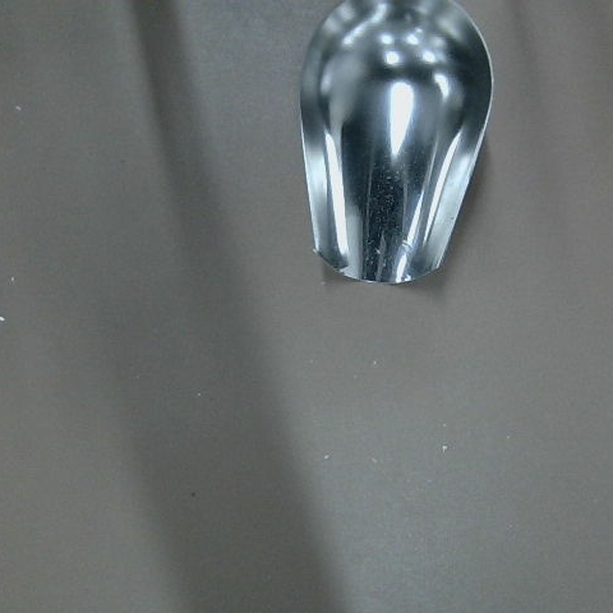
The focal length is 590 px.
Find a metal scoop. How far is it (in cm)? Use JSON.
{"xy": [396, 77], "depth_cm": 31.0}
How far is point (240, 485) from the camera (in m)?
0.342
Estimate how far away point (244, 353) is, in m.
0.339
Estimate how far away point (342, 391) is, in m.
0.340
